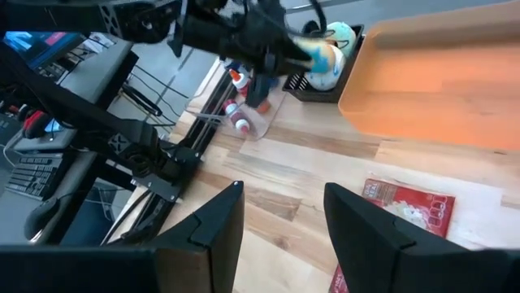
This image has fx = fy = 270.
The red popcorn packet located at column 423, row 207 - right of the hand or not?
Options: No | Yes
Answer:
Yes
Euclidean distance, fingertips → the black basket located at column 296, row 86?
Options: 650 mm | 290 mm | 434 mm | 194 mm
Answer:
434 mm
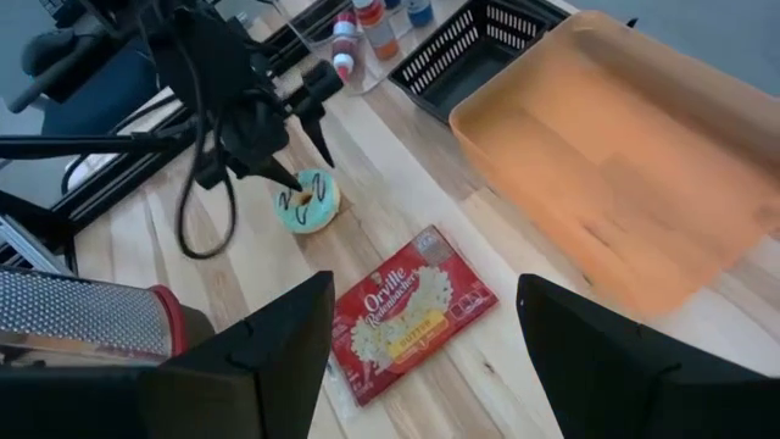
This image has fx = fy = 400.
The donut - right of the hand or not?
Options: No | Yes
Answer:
No
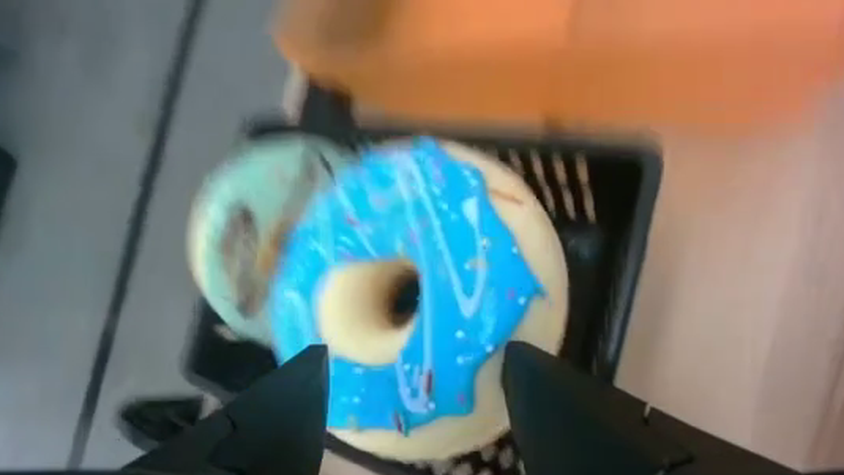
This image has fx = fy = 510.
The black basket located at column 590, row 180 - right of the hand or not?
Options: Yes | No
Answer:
Yes
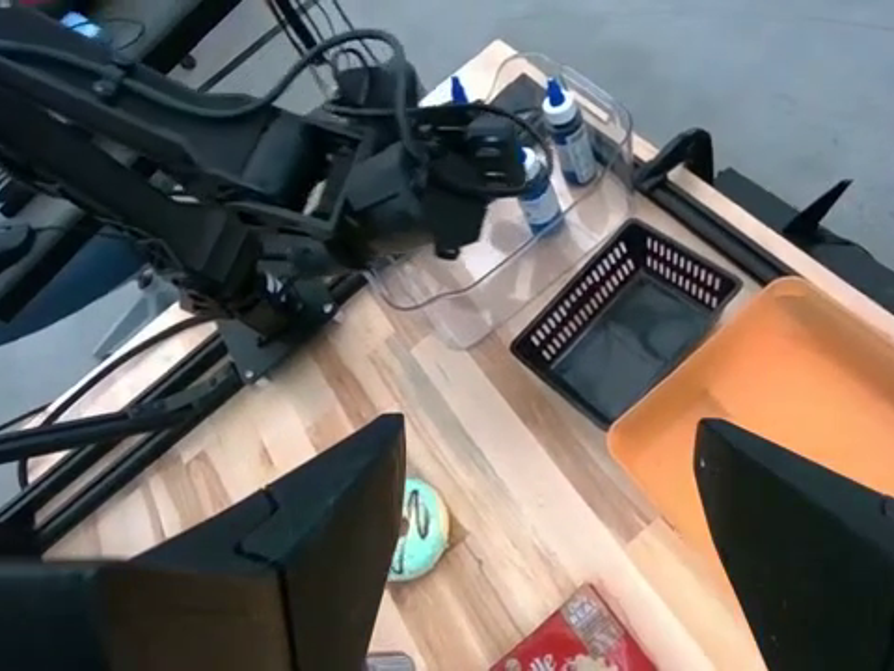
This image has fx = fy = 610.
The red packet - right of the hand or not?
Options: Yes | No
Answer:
Yes
